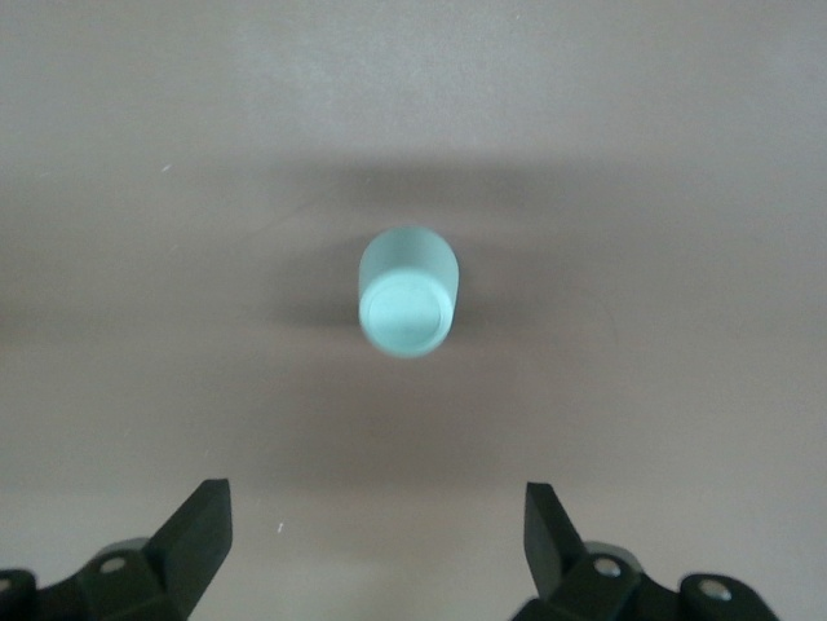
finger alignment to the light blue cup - 0.7 centimeters right, then 7.0 centimeters up
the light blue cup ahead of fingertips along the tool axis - 15.1 centimeters
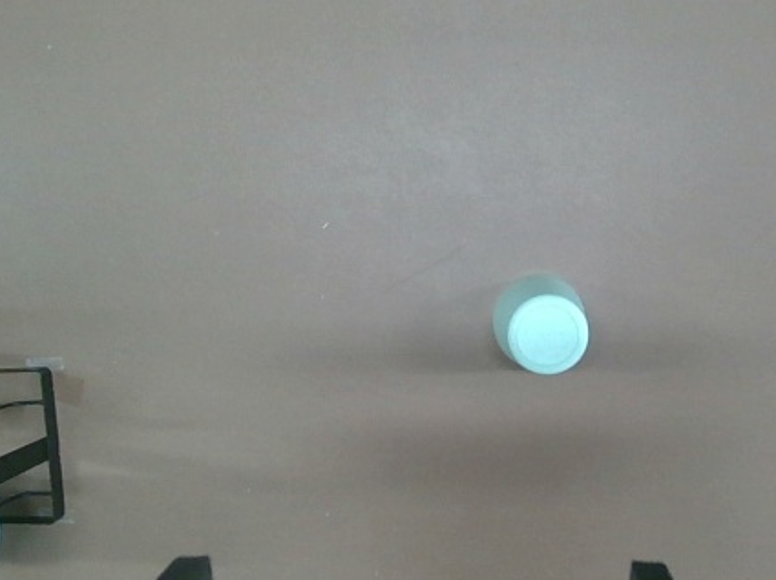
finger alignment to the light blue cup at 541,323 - 5.9 centimeters right, then 2.0 centimeters up
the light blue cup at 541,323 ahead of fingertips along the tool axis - 33.2 centimeters
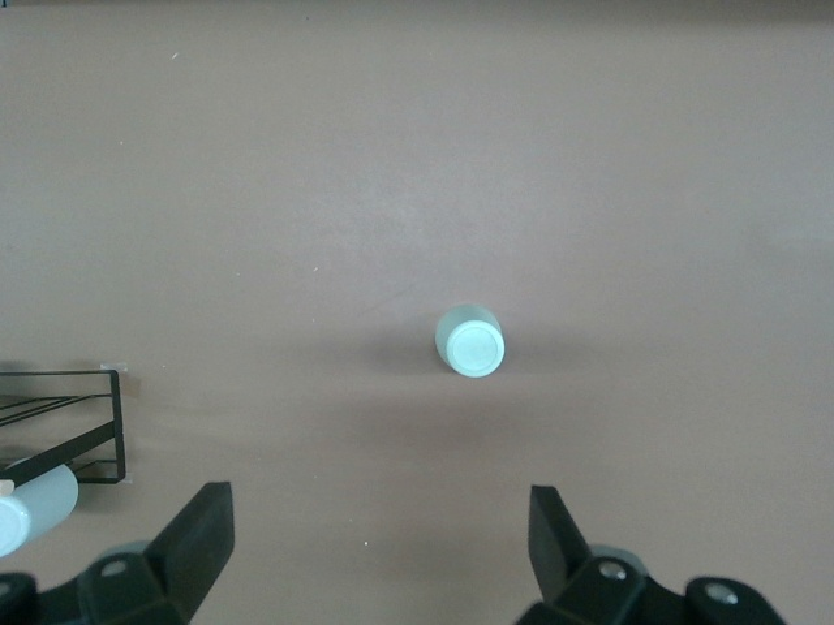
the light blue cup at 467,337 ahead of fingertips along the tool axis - 32.5 centimeters
